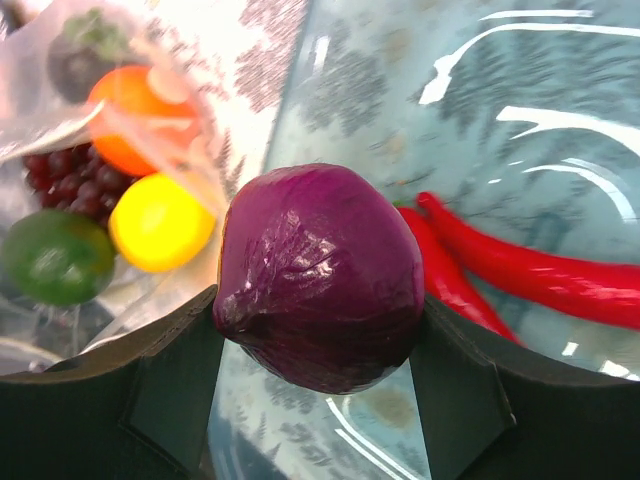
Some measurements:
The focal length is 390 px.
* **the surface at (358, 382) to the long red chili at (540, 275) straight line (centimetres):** 10.6
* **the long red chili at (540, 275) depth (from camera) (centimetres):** 17.3
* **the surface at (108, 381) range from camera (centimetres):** 6.4
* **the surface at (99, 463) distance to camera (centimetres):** 6.5
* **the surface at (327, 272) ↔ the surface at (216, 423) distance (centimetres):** 30.5
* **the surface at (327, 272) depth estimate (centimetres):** 10.3
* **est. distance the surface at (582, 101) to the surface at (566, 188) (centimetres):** 4.2
